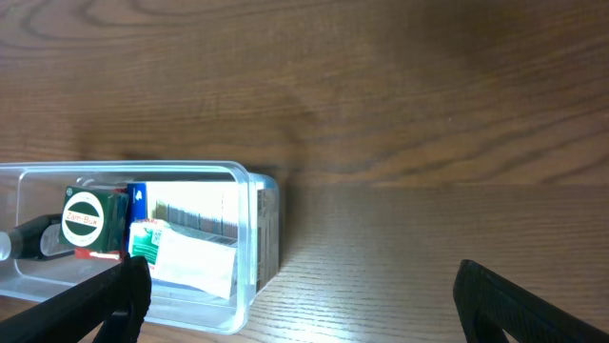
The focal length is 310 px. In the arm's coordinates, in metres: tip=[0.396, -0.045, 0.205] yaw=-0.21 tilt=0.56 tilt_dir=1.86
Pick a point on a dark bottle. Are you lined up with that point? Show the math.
Dark bottle: at (30, 242)
Spot straight below the gripper: (366, 219)
Gap right in the picture ~ -0.348 m
Gap up in the picture ~ -0.030 m
Picture right, in the arm's axes = (cos(yaw), sin(yaw)) = (cos(-0.21), sin(-0.21)) = (0.978, -0.208)
Picture up, in the arm's axes = (-sin(yaw), cos(yaw)) = (0.208, 0.978)
Move = gap right * picture right + gap up * picture up = -0.348 * (0.978, -0.208) + (-0.030) * (0.208, 0.978) = (-0.347, 0.043) m
Goal = tip + move = (0.396, -0.045) + (-0.347, 0.043) = (0.049, -0.002) m
Distance to move = sqrt((-0.347)**2 + 0.043**2) = 0.350 m
Lined up (within 0.02 m)? 0.350 >= 0.02, so no
